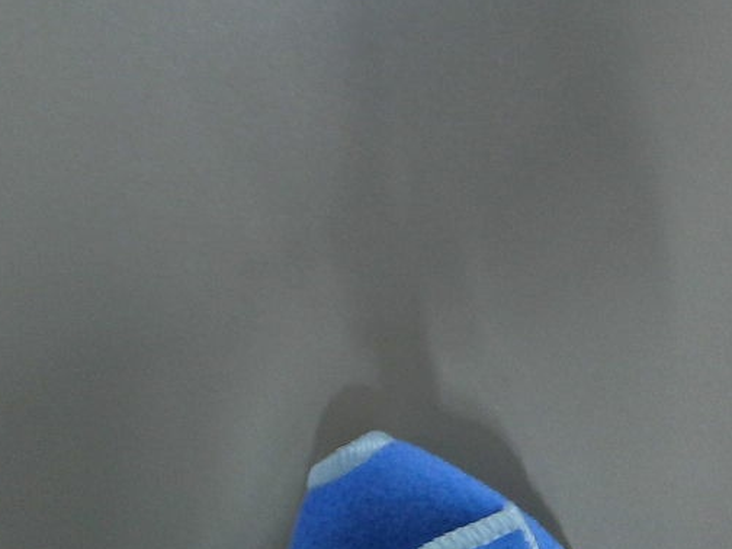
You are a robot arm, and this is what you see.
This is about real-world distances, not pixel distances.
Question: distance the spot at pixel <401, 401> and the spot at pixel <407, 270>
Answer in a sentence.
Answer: The estimated distance from the spot at pixel <407, 270> to the spot at pixel <401, 401> is 4.6 cm.

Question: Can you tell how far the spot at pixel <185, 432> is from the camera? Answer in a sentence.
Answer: The distance from the camera to the spot at pixel <185, 432> is 24.2 cm.

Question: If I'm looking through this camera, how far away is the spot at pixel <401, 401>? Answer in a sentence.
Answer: The spot at pixel <401, 401> appears at a camera distance of 23.6 cm.

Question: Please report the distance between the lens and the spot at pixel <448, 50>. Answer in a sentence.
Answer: The image puts the spot at pixel <448, 50> at a depth of 22.2 cm.

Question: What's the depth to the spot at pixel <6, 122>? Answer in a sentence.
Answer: Seen from the camera, the spot at pixel <6, 122> lies at a depth of 23.3 cm.

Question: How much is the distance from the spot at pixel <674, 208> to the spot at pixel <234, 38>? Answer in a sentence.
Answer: Going straight from the spot at pixel <674, 208> to the spot at pixel <234, 38> covers 15.8 cm.

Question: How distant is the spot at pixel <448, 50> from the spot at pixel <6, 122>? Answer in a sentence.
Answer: distance from the spot at pixel <6, 122> to the spot at pixel <448, 50> is roughly 15.6 cm

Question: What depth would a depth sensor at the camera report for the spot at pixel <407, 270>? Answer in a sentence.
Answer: Judging by eye, the spot at pixel <407, 270> is 23.1 cm from the camera.

